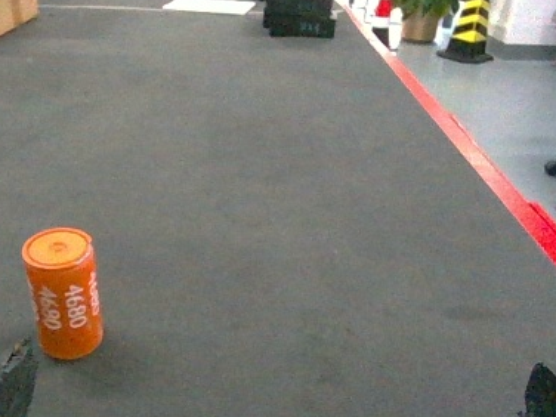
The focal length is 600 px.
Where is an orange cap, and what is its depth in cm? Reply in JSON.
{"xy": [62, 293], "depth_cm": 37.8}
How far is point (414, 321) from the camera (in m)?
0.457
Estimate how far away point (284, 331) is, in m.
0.442
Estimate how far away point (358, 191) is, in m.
0.653
